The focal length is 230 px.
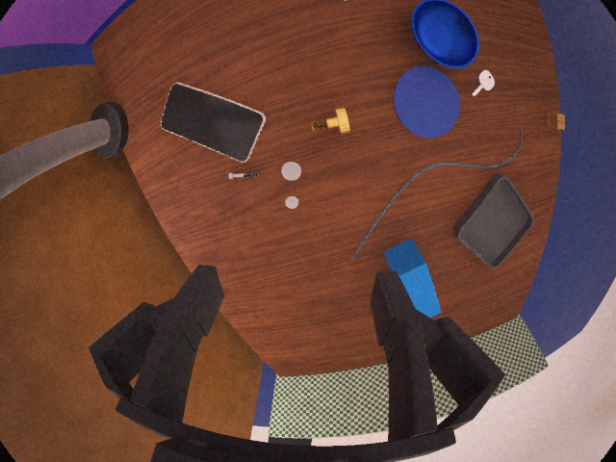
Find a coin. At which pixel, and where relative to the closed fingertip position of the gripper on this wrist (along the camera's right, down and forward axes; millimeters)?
[292, 202], offset (-15, -66, 194)

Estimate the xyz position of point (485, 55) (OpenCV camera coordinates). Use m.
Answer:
(0.239, -0.236, 0.181)

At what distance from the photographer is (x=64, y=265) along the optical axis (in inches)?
7.64

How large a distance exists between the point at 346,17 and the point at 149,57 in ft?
0.867

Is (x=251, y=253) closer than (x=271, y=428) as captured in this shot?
Yes

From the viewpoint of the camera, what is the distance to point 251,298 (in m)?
0.411

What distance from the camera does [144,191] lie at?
0.307 m

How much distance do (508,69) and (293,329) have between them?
60.4cm

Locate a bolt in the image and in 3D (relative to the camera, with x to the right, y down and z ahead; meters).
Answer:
(334, 122), at (0.029, -0.120, 0.236)

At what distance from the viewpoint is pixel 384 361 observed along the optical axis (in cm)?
52.3

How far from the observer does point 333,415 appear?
1.467 ft

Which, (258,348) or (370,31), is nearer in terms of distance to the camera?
(370,31)

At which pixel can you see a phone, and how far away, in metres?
(212, 121), 0.249 metres

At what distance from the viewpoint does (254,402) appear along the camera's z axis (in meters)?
0.534

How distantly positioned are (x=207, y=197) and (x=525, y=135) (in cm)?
50.2

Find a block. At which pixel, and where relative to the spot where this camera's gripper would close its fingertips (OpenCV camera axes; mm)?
[414,276], offset (150, 34, 173)

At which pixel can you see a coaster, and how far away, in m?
(426,102), 0.227 m

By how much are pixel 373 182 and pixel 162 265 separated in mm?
418

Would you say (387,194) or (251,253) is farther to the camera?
(251,253)

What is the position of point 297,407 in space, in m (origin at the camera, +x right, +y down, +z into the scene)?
(-0.027, 0.468, 0.490)

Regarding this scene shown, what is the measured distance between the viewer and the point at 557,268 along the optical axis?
114.1 cm

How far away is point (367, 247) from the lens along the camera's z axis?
34.2 cm
